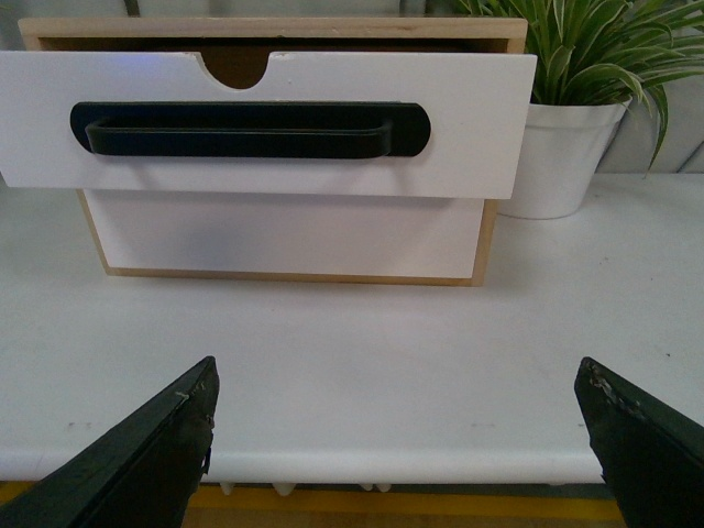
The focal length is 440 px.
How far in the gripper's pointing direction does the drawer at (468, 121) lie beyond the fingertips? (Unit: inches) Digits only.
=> 6.9
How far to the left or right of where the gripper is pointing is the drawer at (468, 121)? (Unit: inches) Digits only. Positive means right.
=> 2.2
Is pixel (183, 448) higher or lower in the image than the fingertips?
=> lower
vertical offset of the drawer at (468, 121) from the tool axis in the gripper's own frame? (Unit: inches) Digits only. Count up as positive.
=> 0.8
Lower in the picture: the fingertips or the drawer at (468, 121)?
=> the fingertips
